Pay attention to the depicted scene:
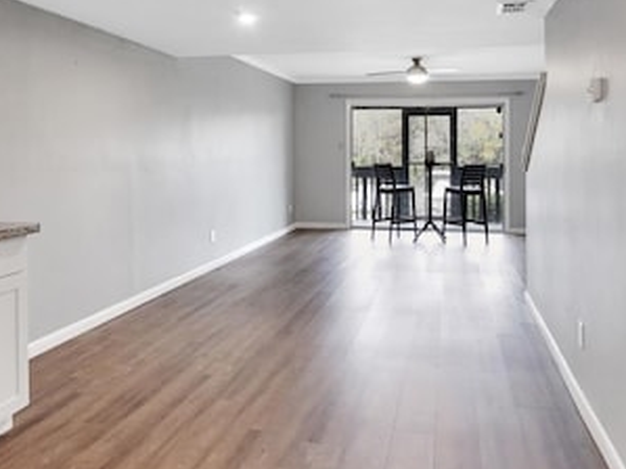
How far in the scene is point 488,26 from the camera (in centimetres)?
472

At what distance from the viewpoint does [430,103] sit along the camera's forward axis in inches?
410

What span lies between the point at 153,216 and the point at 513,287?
3.17 m

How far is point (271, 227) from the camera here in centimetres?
942

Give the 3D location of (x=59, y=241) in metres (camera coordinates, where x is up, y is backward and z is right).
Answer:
(-0.05, -4.42, -1.61)

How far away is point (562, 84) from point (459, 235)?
250 inches

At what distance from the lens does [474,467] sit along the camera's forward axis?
2544mm

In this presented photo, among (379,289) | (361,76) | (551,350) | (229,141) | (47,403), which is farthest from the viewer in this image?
(361,76)

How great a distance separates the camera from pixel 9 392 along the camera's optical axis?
2.86 meters

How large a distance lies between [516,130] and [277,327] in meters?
6.58

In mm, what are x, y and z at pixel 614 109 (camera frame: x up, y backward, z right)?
(458, -2437, 1109)

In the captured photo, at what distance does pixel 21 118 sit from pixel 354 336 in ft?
7.90

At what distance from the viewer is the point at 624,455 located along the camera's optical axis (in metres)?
2.32

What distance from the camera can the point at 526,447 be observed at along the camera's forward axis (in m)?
2.72

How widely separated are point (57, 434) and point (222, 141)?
15.8ft

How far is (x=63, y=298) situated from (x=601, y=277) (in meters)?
3.28

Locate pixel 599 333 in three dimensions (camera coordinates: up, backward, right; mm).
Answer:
(-404, -2707, 1170)

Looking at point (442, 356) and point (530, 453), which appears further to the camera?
point (442, 356)

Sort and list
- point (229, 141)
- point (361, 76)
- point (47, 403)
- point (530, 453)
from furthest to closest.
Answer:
point (361, 76) > point (229, 141) > point (47, 403) > point (530, 453)

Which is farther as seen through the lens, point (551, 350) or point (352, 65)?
point (352, 65)

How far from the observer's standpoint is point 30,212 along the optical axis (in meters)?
4.11

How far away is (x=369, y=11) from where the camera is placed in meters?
4.14
